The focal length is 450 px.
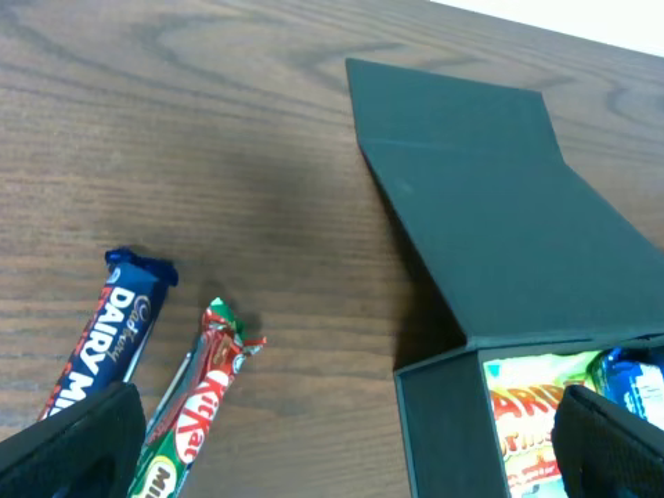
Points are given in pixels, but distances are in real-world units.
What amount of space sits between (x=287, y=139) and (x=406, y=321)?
148 mm

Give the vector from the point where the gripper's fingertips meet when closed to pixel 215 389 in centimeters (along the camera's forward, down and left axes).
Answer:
(11.5, 3.1, 5.6)

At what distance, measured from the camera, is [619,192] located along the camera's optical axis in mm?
413

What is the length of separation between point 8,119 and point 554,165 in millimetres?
402

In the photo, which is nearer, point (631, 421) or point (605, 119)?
point (631, 421)

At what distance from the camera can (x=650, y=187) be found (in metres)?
0.434

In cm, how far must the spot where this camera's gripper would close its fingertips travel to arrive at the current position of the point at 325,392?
16.9

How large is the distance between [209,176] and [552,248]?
222 mm

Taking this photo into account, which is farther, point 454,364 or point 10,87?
point 10,87

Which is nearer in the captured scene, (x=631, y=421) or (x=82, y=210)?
(x=631, y=421)

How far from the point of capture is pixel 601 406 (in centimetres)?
7.9

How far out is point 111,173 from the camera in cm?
26.3

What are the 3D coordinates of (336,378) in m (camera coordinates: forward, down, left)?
(0.262, 0.075, -0.003)

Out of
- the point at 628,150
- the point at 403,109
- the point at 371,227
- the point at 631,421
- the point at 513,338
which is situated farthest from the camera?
the point at 628,150

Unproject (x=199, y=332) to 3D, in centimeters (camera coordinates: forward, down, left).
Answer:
(24.6, 4.6, 7.2)

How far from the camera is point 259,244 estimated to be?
0.909 ft

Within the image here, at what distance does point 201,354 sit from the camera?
22.3 centimetres

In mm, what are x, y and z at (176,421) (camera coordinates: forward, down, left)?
(201, 77, 69)

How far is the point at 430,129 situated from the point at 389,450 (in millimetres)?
242

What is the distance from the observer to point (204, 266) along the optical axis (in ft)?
0.856

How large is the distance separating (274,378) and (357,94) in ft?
0.729

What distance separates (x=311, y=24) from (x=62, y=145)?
21.2 cm

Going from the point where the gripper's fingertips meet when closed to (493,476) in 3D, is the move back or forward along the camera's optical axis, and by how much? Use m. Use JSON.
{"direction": "forward", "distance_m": 0.095}

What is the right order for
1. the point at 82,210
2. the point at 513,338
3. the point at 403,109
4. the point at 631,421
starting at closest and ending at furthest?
the point at 631,421 → the point at 513,338 → the point at 82,210 → the point at 403,109

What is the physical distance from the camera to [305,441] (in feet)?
0.797

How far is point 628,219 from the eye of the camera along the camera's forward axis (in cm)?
40.4

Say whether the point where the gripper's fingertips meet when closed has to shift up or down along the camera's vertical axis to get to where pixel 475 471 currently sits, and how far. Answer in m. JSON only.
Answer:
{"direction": "down", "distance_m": 0.068}
